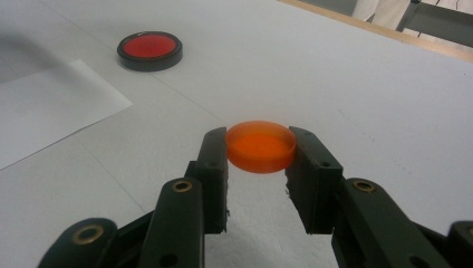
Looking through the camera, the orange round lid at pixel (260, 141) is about 8.5cm away.
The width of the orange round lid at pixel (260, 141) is 2.2cm.
